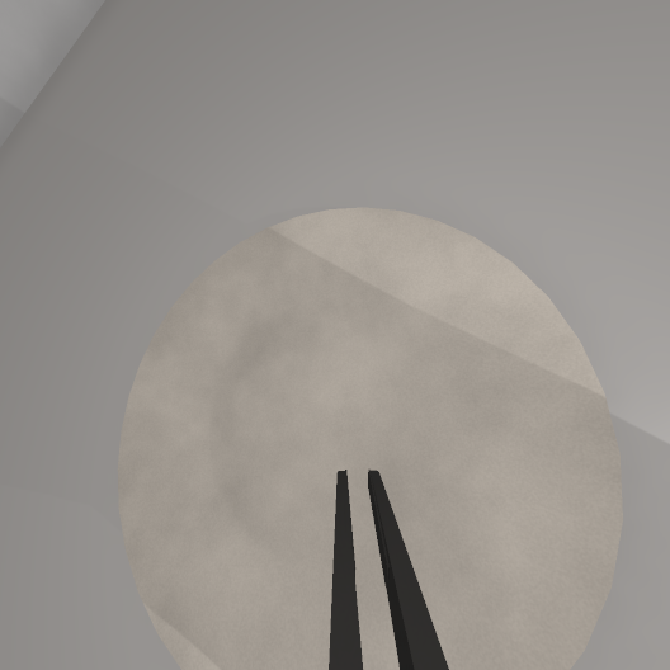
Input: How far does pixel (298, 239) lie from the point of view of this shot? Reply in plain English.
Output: The distance between the camera and pixel (298, 239) comes out to 14.6 cm.
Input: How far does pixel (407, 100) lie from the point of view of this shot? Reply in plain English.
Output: The distance between the camera and pixel (407, 100) comes out to 17.2 cm.
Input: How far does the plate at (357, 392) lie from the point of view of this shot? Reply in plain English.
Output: The distance between the camera and the plate at (357, 392) comes out to 12.4 cm.
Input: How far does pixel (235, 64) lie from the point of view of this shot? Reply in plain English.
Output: The distance between the camera and pixel (235, 64) comes out to 24.1 cm.
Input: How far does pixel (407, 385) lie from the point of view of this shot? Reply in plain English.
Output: The distance between the camera and pixel (407, 385) comes out to 11.9 cm.
